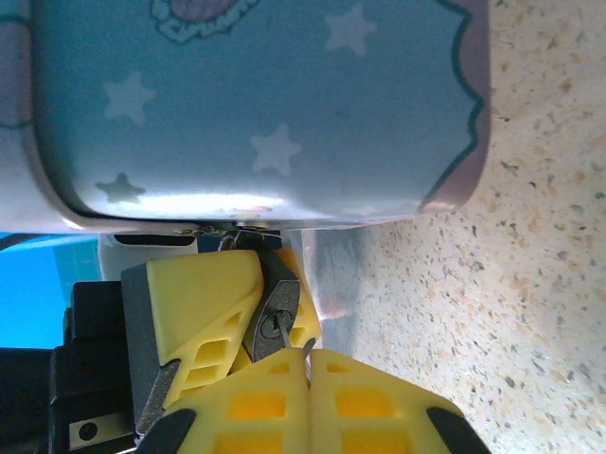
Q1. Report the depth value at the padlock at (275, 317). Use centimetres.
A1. Approx. 11.7 cm.

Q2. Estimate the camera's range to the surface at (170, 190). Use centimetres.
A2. Approx. 6.3 cm.

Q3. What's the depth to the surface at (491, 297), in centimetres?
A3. Approx. 11.7 cm.

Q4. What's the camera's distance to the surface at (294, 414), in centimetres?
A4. Approx. 6.2 cm.

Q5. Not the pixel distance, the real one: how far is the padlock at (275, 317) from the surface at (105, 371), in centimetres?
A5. Approx. 8.0 cm.

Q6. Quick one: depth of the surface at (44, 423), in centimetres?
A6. Approx. 17.4 cm.

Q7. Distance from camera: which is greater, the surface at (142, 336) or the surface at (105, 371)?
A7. The surface at (105, 371).

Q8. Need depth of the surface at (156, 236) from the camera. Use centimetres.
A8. Approx. 18.6 cm.

